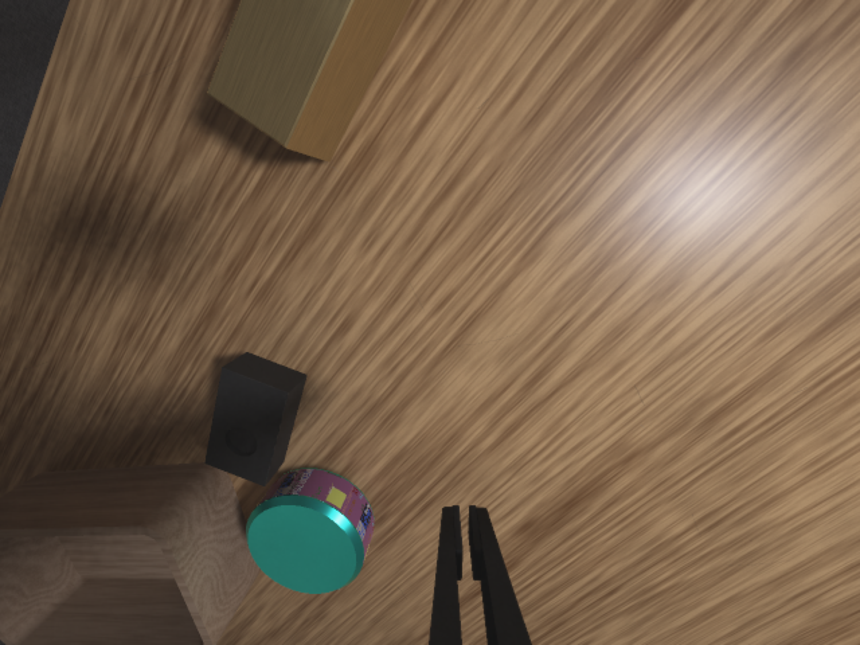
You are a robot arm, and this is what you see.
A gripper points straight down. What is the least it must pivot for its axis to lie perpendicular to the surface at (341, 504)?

89 degrees.

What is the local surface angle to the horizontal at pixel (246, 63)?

0 degrees.

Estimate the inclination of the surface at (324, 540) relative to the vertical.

90 degrees.

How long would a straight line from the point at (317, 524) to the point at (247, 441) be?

7.1 centimetres.

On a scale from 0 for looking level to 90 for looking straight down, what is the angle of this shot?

72 degrees.

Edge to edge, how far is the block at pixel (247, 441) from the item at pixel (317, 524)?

0.7 centimetres.

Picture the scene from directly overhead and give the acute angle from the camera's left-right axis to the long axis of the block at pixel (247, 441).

70 degrees.

